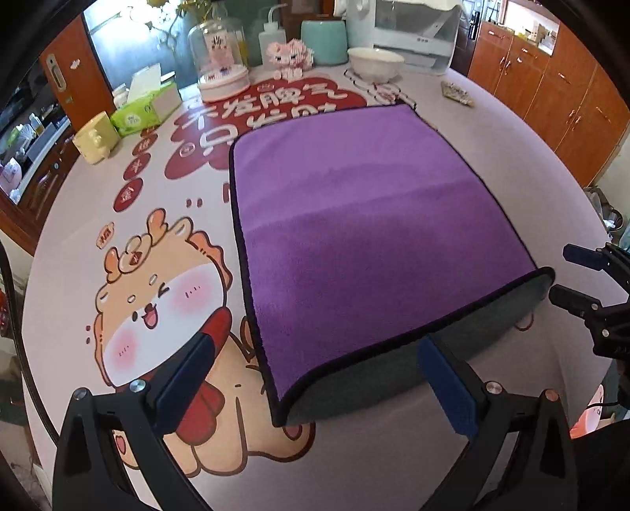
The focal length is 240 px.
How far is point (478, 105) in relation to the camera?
0.358 metres

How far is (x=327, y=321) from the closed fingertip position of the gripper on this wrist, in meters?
0.045

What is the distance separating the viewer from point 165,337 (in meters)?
0.174

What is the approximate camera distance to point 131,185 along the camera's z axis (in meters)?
0.266

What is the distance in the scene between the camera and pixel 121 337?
6.80 inches

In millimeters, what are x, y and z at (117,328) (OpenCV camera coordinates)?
(-195, 62, 176)

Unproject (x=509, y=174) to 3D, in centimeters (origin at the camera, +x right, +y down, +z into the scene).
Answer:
(29.5, -13.9, 25.4)

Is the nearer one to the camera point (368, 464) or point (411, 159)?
point (368, 464)

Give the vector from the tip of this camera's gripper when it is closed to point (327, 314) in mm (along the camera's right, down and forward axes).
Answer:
(11, 1, 46)

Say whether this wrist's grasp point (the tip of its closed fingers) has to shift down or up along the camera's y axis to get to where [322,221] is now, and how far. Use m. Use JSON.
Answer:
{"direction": "up", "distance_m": 0.075}

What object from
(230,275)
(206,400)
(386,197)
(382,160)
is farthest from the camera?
(382,160)

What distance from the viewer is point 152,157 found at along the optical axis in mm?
291

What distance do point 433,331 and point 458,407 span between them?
9.4 cm

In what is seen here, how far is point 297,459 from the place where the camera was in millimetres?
133

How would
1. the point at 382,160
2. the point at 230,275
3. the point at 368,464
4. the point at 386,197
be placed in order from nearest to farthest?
the point at 368,464 < the point at 230,275 < the point at 386,197 < the point at 382,160

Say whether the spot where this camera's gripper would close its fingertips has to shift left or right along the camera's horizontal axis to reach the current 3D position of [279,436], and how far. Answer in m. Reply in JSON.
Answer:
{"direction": "left", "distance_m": 0.024}

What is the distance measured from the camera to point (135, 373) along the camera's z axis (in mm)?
159

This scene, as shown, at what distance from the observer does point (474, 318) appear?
157 mm

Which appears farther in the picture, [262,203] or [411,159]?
[411,159]

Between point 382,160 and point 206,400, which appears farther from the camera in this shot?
point 382,160

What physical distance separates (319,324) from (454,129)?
1.206 feet

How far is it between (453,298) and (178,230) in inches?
10.57

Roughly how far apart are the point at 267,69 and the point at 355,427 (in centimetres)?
66.2

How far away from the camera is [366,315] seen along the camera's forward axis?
175 millimetres

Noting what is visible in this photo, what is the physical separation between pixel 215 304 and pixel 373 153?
0.760 ft

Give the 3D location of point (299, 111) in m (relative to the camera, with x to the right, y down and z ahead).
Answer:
(-0.022, -0.236, 0.313)

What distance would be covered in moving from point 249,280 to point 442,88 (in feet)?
1.854
